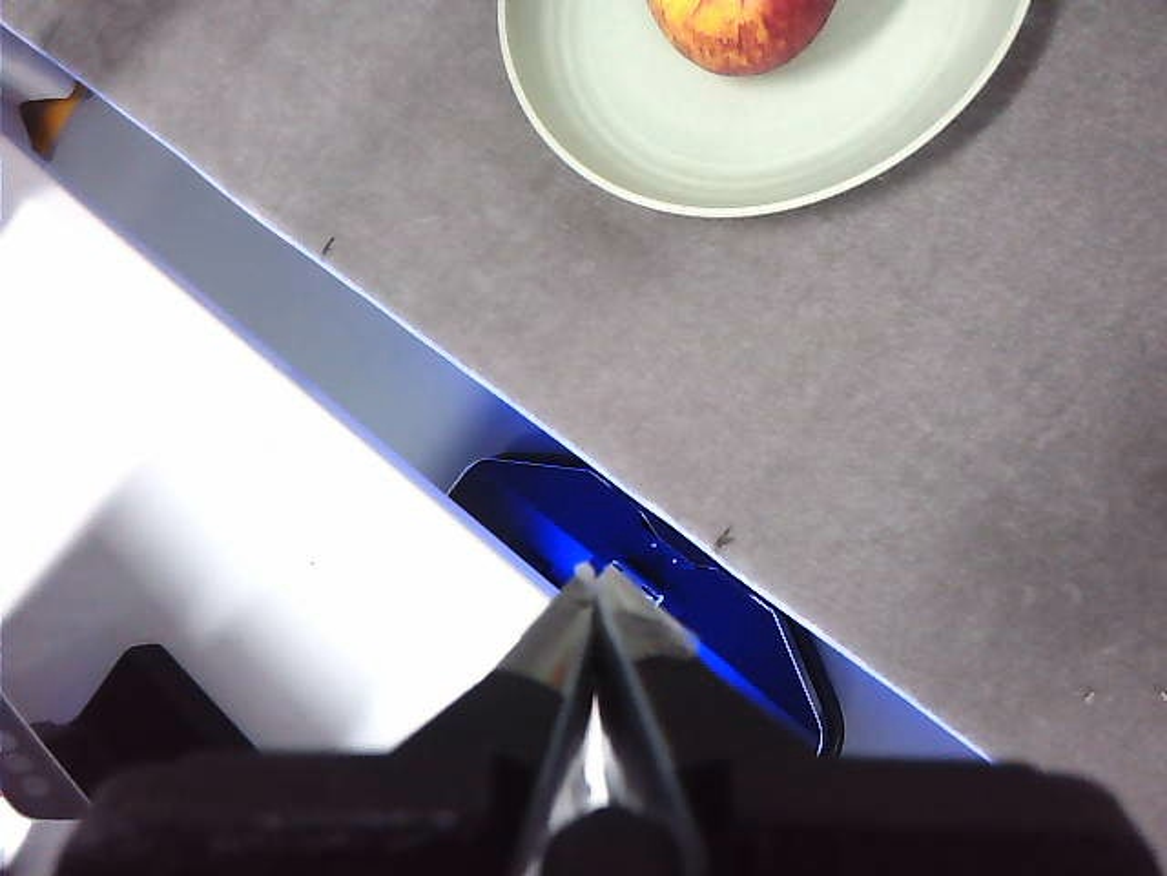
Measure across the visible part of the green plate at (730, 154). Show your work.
True size ≈ 16.0 cm
Opposite edges: (524, 109), (961, 109)
Apparent size = 961 − 524 = 437 px
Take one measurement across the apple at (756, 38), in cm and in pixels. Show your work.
True size ≈ 5.2 cm
Opposite edges: (666, 38), (814, 38)
Apparent size = 814 − 666 = 148 px
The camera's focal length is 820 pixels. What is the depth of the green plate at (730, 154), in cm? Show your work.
Depth = focal length × true size ÷ apparent size = 820 × 16.0 ÷ 437 = 30.0 cm
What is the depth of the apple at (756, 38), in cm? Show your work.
Depth = focal length × true size ÷ apparent size = 820 × 5.2 ÷ 148 = 28.8 cm
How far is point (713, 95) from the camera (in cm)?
32.7
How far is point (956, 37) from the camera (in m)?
0.296
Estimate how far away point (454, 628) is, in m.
0.357
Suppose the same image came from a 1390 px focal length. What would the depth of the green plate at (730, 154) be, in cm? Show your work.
Depth = focal length × true size ÷ apparent size = 1390 × 16.0 ÷ 437 = 50.9 cm
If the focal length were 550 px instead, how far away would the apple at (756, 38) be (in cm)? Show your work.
Depth = focal length × true size ÷ apparent size = 550 × 5.2 ÷ 148 = 19.3 cm
